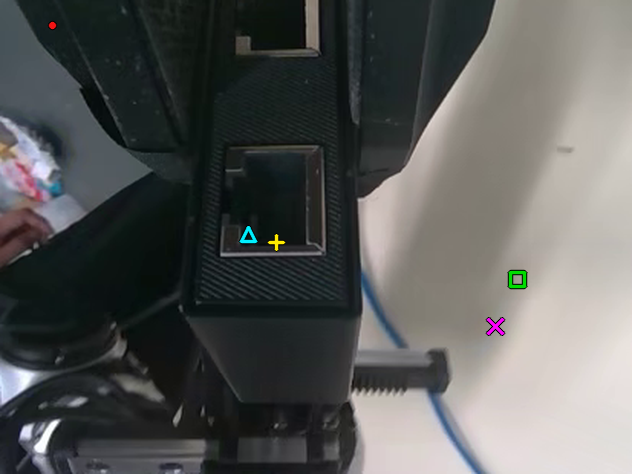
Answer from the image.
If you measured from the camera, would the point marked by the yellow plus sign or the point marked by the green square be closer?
The point marked by the yellow plus sign.
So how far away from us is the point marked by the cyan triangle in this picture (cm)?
7 centimetres.
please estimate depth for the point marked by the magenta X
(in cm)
30 centimetres.
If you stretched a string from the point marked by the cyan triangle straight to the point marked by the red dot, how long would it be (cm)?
3 centimetres.
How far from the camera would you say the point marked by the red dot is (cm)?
6 centimetres.
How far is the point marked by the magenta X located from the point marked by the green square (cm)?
4 centimetres.
